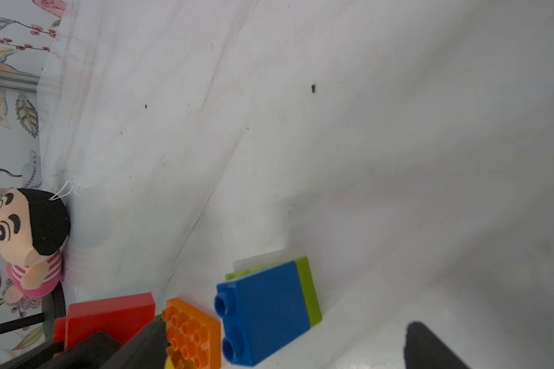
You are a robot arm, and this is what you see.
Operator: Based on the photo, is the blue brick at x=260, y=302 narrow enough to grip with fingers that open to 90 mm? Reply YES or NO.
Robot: YES
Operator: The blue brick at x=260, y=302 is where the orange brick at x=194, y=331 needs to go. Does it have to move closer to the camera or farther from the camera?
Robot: closer
